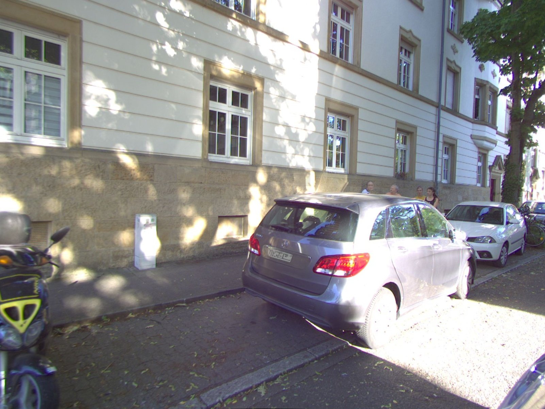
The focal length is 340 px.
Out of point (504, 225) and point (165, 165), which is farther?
point (504, 225)

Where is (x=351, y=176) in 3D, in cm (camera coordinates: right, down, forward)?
(234, -81, 1013)

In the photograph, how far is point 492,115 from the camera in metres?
17.9

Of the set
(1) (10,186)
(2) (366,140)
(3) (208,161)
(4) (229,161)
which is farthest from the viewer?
(2) (366,140)

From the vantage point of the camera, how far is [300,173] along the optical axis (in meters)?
8.75

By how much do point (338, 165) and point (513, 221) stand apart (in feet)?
15.1

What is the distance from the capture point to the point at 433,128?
539 inches

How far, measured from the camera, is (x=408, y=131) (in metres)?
12.8

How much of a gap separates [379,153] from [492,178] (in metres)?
11.1

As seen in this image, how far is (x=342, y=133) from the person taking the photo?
33.7ft

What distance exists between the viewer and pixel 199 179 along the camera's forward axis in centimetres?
683

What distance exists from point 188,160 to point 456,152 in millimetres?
13424

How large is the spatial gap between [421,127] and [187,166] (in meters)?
9.92

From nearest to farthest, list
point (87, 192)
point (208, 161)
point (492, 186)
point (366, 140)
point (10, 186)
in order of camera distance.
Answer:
point (10, 186), point (87, 192), point (208, 161), point (366, 140), point (492, 186)

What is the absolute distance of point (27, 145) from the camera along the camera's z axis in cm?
493

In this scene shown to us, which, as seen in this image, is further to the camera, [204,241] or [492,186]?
[492,186]

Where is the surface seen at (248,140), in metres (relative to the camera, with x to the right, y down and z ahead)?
(-0.58, -1.45, 7.95)

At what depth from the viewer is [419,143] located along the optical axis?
1302 centimetres

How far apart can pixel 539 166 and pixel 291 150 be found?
2525 centimetres

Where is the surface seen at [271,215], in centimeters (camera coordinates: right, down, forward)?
(-1, 13, 408)

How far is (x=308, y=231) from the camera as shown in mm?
3578

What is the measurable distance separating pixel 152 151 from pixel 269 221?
3274 mm

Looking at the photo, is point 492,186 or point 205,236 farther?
point 492,186
